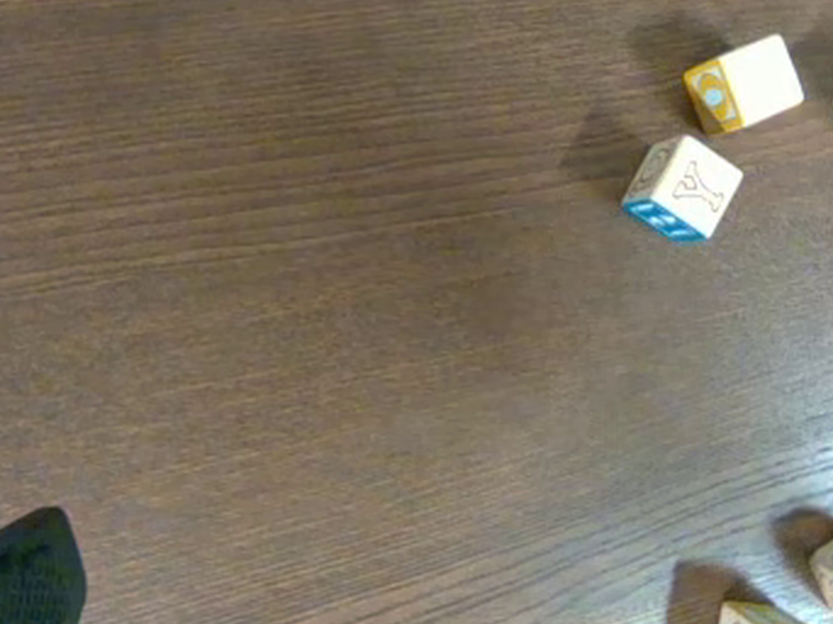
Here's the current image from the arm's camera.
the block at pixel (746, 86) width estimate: 4 cm
